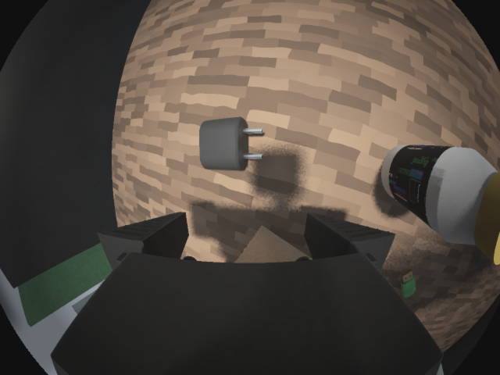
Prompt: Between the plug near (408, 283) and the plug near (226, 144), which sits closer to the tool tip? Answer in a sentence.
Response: I'd say the plug near (226, 144).

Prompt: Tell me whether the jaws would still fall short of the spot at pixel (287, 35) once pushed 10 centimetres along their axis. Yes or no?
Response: No

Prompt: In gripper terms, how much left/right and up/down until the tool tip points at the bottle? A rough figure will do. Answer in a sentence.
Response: It needs 8 centimetres to the right and 3 centimetres up.

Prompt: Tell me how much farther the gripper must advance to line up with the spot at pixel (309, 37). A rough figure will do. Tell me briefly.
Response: About 3 centimetres, forward only.

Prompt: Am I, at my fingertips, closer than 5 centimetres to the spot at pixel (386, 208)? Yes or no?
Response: No

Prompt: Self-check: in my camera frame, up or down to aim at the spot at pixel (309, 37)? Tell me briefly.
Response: In the picture, up.

